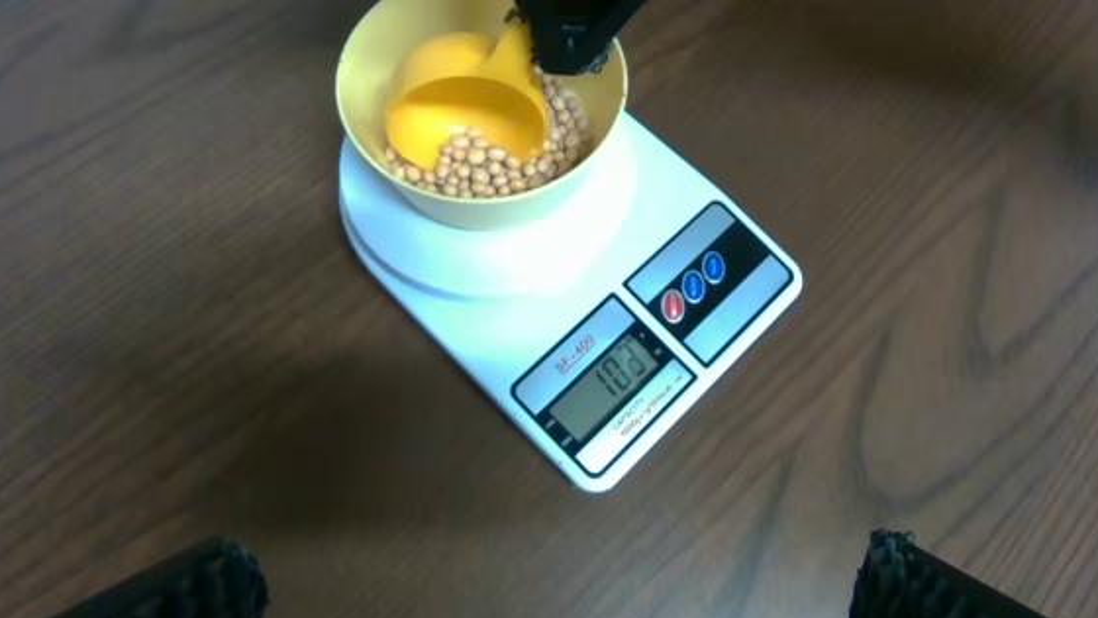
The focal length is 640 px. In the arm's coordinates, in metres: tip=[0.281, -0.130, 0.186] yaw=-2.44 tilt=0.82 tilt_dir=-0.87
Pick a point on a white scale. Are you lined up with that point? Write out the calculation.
White scale: pixel (595, 310)
Where the gripper would land if it went straight down: (557, 591)
Gap right in the picture: about 0.015 m
Gap up in the picture: about 0.121 m
Picture right, in the arm's axes = (cos(yaw), sin(yaw)) = (cos(-2.44), sin(-2.44)) = (-0.764, -0.645)
Picture up, in the arm's axes = (-sin(yaw), cos(yaw)) = (0.645, -0.764)
Move = gap right * picture right + gap up * picture up = 0.015 * (-0.764, -0.645) + 0.121 * (0.645, -0.764) = (0.067, -0.102) m
Target = tip + move = (0.281, -0.130) + (0.067, -0.102) = (0.348, -0.232) m
Length of the move = sqrt(0.067^2 + (-0.102)^2) = 0.122 m
Lined up (within 0.02 m)? 0.122 >= 0.02, so no
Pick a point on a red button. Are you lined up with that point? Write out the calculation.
Red button: pixel (673, 303)
Where the gripper would land if it went straight down: (557, 591)
Gap right in the picture: about 0.052 m
Gap up in the picture: about 0.127 m
Picture right, in the arm's axes = (cos(yaw), sin(yaw)) = (cos(-2.44), sin(-2.44)) = (-0.764, -0.645)
Picture up, in the arm's axes = (-sin(yaw), cos(yaw)) = (0.645, -0.764)
Move = gap right * picture right + gap up * picture up = 0.052 * (-0.764, -0.645) + 0.127 * (0.645, -0.764) = (0.042, -0.131) m
Target = tip + move = (0.281, -0.130) + (0.042, -0.131) = (0.323, -0.261) m
Length of the move = sqrt(0.042^2 + (-0.131)^2) = 0.138 m
Lined up (within 0.02 m)? 0.138 >= 0.02, so no
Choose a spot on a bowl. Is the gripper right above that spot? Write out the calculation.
Bowl: pixel (369, 75)
Where the gripper would land if it went straight down: (557, 591)
Gap right in the picture: about -0.085 m
Gap up in the picture: about 0.209 m
Picture right, in the arm's axes = (cos(yaw), sin(yaw)) = (cos(-2.44), sin(-2.44)) = (-0.764, -0.645)
Picture up, in the arm's axes = (-sin(yaw), cos(yaw)) = (0.645, -0.764)
Move = gap right * picture right + gap up * picture up = -0.085 * (-0.764, -0.645) + 0.209 * (0.645, -0.764) = (0.200, -0.105) m
Target = tip + move = (0.281, -0.130) + (0.200, -0.105) = (0.481, -0.235) m
Length of the move = sqrt(0.200^2 + (-0.105)^2) = 0.226 m
Lined up (within 0.02 m)? 0.226 >= 0.02, so no
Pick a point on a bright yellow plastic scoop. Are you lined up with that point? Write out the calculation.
Bright yellow plastic scoop: pixel (465, 79)
Where the gripper would land if it went straight down: (557, 591)
Gap right in the picture: about -0.037 m
Gap up in the picture: about 0.179 m
Picture right, in the arm's axes = (cos(yaw), sin(yaw)) = (cos(-2.44), sin(-2.44)) = (-0.764, -0.645)
Picture up, in the arm's axes = (-sin(yaw), cos(yaw)) = (0.645, -0.764)
Move = gap right * picture right + gap up * picture up = -0.037 * (-0.764, -0.645) + 0.179 * (0.645, -0.764) = (0.144, -0.113) m
Target = tip + move = (0.281, -0.130) + (0.144, -0.113) = (0.425, -0.243) m
Length of the move = sqrt(0.144^2 + (-0.113)^2) = 0.183 m
Lined up (within 0.02 m)? 0.183 >= 0.02, so no
